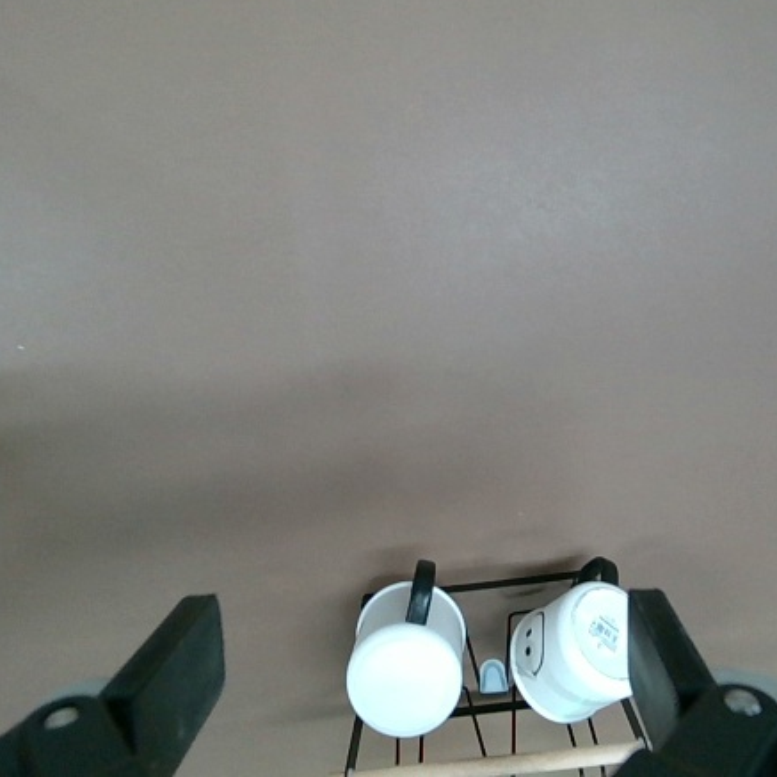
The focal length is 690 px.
| the cup at (406, 662)_width (cm) | 8.0 |
| the cup at (406, 662) distance from lens (cm) | 51.1 |
